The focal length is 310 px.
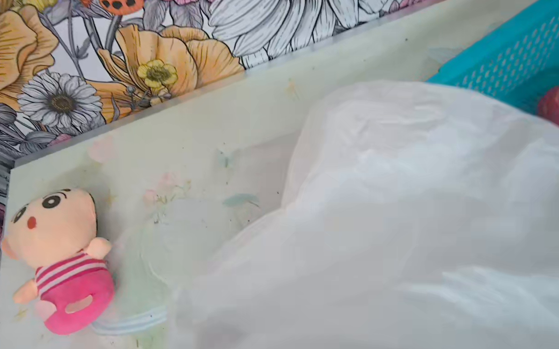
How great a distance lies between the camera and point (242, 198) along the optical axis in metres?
0.430

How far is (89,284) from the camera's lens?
13.52 inches

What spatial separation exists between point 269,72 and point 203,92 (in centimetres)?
11.6

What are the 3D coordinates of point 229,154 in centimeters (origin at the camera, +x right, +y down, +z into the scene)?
(-7.8, -2.8, 45.9)

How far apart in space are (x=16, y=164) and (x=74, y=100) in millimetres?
193

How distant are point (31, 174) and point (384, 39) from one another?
62.5 centimetres

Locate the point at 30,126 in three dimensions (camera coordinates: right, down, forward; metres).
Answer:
(-0.438, -0.080, 0.477)

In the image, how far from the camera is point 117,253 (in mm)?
414

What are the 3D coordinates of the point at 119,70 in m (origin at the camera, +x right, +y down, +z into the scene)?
(-0.254, -0.154, 0.452)

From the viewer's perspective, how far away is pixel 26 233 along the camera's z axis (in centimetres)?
34.0

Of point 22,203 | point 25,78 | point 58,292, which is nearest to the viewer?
point 58,292

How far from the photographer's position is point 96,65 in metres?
0.429

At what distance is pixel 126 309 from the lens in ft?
1.258

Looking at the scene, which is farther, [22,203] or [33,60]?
[22,203]

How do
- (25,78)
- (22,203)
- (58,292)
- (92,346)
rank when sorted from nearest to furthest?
1. (58,292)
2. (92,346)
3. (25,78)
4. (22,203)

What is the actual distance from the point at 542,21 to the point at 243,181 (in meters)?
0.366

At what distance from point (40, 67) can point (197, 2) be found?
0.248 metres

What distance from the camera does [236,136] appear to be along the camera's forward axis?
47.0 cm

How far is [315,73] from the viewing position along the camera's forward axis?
0.496 metres

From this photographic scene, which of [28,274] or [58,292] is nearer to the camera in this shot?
[58,292]

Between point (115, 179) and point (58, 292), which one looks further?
point (115, 179)

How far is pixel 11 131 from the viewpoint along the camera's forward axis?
47.2cm

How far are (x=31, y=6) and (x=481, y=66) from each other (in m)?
0.519
